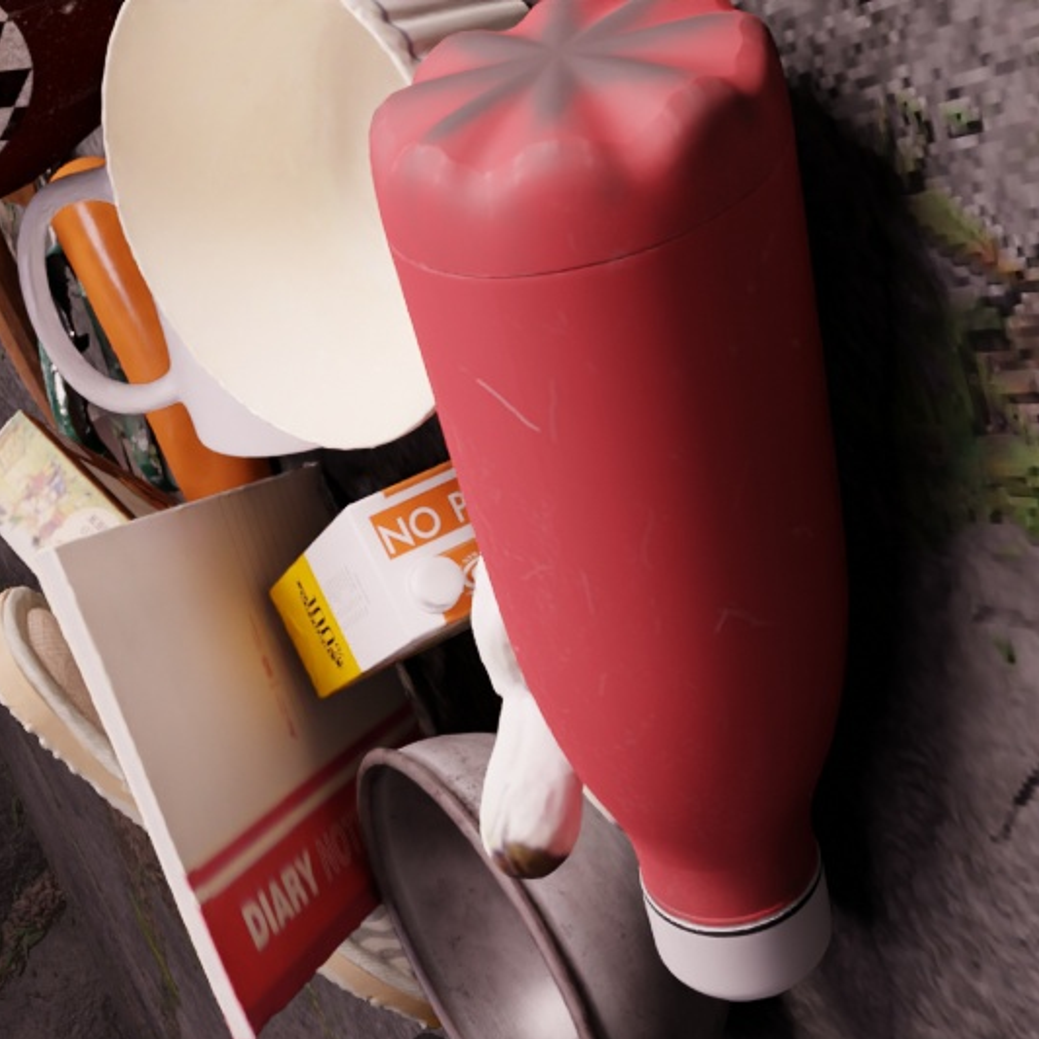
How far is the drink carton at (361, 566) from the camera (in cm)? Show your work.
Opposite edges: (281, 622), (473, 530)
True span ≈ 6.4 cm
Apparent span = √((473 - 281)² + (622 - 530)²) = 213 px
Focal length ≈ 1790 px
Distance = focal length · true span / apparent span = 1790 · 6.4 / 213 = 53.8 cm
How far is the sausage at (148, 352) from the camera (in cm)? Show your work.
Opposite edges: (59, 168), (237, 487)
True span ≈ 14.9 cm
Apparent span = √((237 - 59)² + (487 - 168)²) = 365 px
Distance = focal length · true span / apparent span = 1790 · 14.9 / 365 = 73.1 cm
